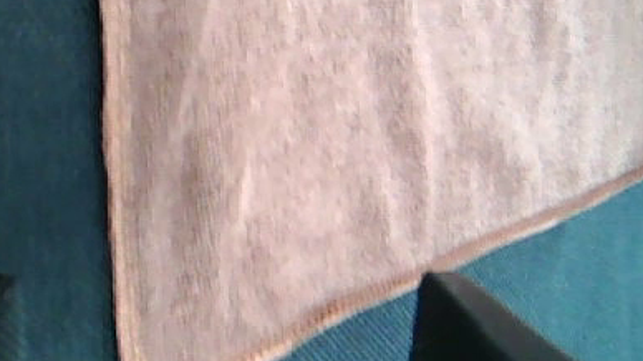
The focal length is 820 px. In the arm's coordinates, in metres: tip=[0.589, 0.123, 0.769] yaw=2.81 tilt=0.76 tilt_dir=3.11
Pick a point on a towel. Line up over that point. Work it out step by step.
Towel: at (386, 38)
Going straight down, the gripper lands at: (61, 260)
Error right in the picture ≈ 0.107 m
Error up in the picture ≈ 0.038 m
Picture right, in the arm's axes = (cos(yaw), sin(yaw)) = (cos(2.81), sin(2.81)) = (-0.946, 0.326)
Picture up, in the arm's axes = (-sin(yaw), cos(yaw)) = (-0.326, -0.946)
Move = error right × picture right + error up × picture up = 0.107 × (-0.946, 0.326) + 0.038 × (-0.326, -0.946) = (-0.114, -0.001) m
Target = tip + move = (0.589, 0.123) + (-0.114, -0.001) = (0.475, 0.122) m
Distance to move = √((-0.114)² + (-0.001)²) = 0.114 m
Lined up to begin with (within 0.02 m)? 0.114 ≥ 0.02, so no
